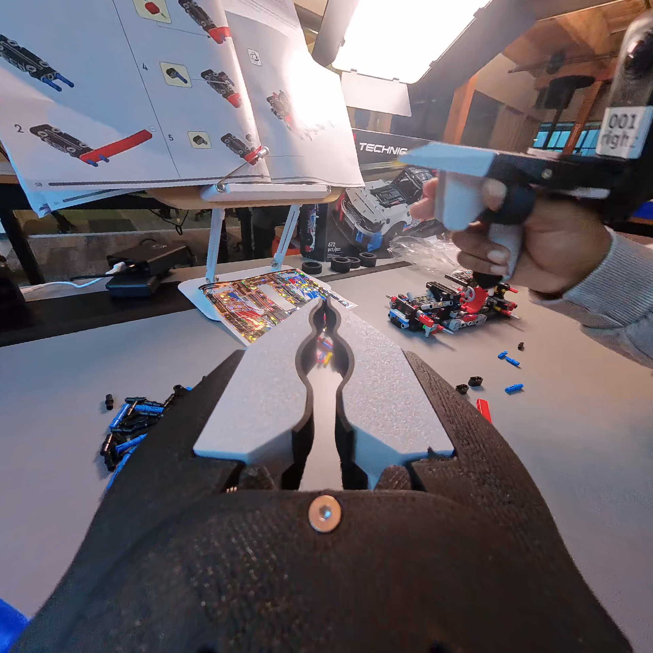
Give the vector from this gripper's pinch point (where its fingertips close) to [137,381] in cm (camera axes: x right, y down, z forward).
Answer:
(-18.4, 6.8, 11.5)

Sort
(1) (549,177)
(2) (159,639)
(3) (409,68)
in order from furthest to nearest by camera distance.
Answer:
1. (3) (409,68)
2. (1) (549,177)
3. (2) (159,639)

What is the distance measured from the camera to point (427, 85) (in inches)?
24.50

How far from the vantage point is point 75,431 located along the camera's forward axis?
217mm

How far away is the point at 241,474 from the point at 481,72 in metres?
6.928

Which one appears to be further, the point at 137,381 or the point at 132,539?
the point at 137,381

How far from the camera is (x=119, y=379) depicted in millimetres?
268

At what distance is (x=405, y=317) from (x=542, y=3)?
4976 millimetres

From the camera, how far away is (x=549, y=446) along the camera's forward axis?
0.800ft

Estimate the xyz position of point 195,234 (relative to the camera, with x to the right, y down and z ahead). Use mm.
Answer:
(-1565, -1091, 3261)

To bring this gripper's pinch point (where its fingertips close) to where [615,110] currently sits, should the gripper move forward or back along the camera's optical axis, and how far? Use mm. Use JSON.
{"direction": "forward", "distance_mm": 47}

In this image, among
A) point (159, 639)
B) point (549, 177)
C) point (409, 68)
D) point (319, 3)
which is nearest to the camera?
point (159, 639)

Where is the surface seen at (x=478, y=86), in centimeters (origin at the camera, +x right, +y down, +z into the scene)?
(263.5, -417.3, 476.5)

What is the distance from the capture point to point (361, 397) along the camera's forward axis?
79mm

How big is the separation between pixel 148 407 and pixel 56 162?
20.9cm

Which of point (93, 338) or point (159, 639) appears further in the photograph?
point (93, 338)

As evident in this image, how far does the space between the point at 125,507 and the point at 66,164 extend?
28.9cm

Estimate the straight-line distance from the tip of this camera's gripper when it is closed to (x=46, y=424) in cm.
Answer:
25.1

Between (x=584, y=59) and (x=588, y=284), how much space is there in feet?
24.210

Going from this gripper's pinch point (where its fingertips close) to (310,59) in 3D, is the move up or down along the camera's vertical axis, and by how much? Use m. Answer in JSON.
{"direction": "up", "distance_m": 0.402}

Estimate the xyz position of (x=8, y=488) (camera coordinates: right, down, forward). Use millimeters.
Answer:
(-205, 105, 177)

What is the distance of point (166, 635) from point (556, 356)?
47.2 cm

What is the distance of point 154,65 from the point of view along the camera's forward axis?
25.7cm

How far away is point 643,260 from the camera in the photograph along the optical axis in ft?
0.714

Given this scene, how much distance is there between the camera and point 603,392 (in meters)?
0.315

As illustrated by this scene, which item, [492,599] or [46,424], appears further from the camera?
[46,424]

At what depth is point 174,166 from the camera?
27.4 centimetres
